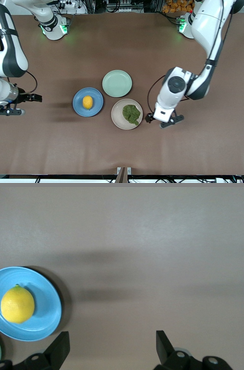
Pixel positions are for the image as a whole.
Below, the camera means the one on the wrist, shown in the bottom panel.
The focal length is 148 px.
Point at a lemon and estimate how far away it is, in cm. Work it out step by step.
Position in the image: (17, 304)
Opposite edges: (5, 293), (29, 317)
Size in pixels = sqrt((29 - 5)^2 + (317 - 293)^2) = 34 px
Physical size: about 7.7 cm
Depth = focal length * physical size / size in pixels = 148 * 7.7 / 34 = 33.5 cm
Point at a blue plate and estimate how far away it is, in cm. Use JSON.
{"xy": [45, 304], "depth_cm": 38.3}
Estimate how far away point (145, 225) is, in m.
0.328
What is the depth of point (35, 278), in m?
0.367
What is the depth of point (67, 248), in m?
0.351
